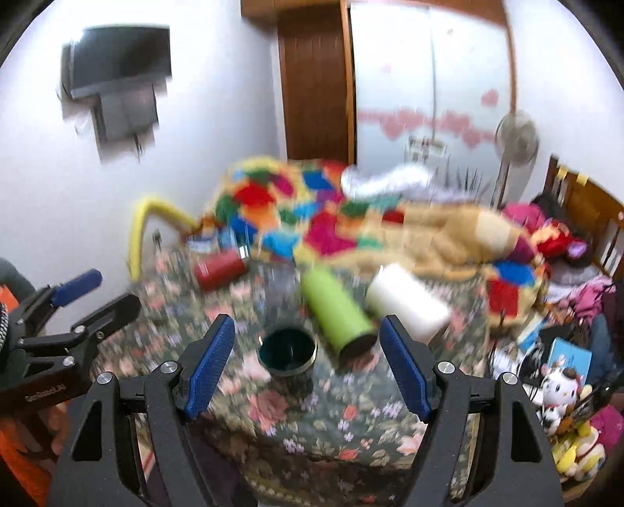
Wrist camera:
Query: How far does the camera sit from the surface at column 477, row 181? Tell me briefly.
Result: It's about 67.1 inches away.
Query: How far does the camera sit from the surface at column 349, row 415? Tell me briefly.
Result: It's about 10.7 inches away.
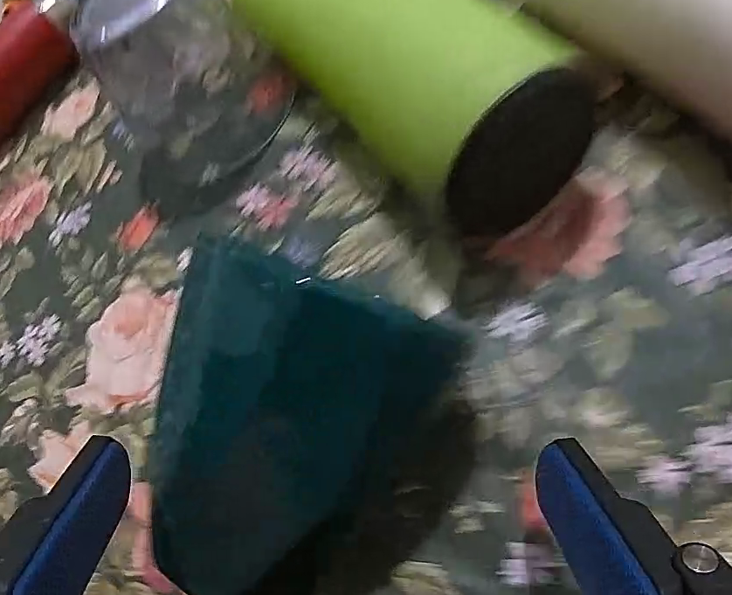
Query: How far does the camera sit from the surface at column 726, row 341? Tell me briefly.
Result: It's about 5.6 inches away.
Query: How far does the camera sit from the surface at column 472, row 521? Tell me briefly.
Result: It's about 5.7 inches away.
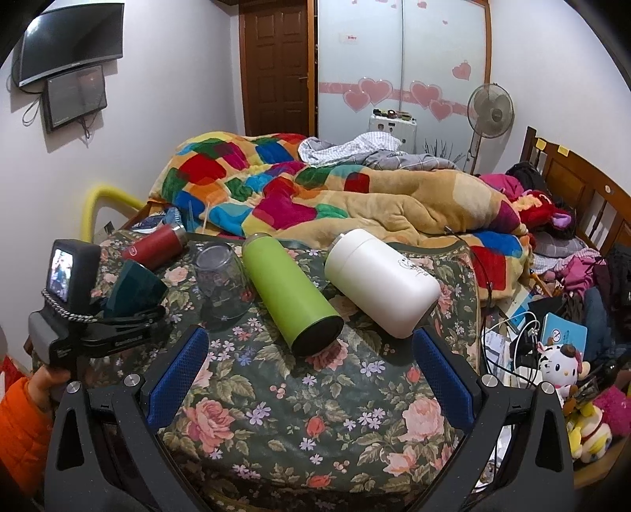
Query: How far does the camera sit from the surface at column 398, row 115? Tell me briefly.
Result: It's about 59.8 inches away.
Query: How far does the camera sit from the surface at column 144, row 383? Tell me briefly.
Result: It's about 2.6 inches away.
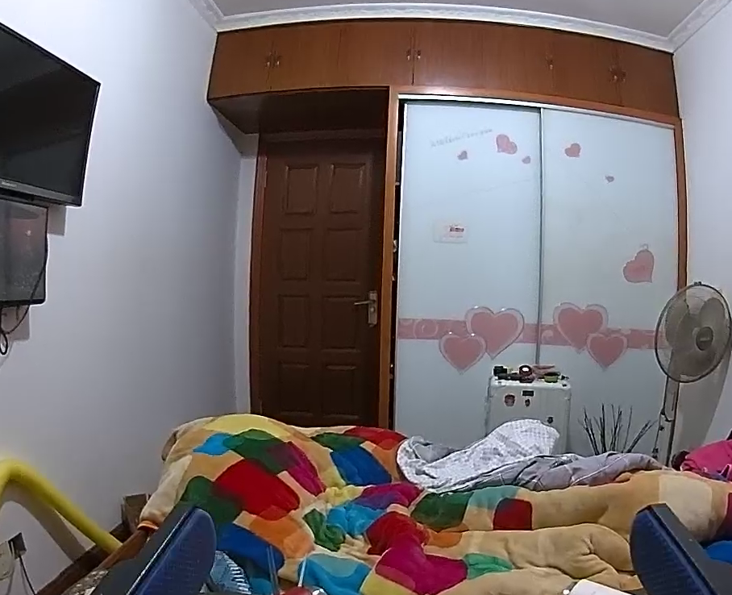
Query: How far does the camera sit from the surface at column 134, row 443? Tell me briefly.
Result: It's about 74.0 inches away.
Query: How far does the camera sit from the surface at column 131, row 390? Tell me briefly.
Result: It's about 74.5 inches away.
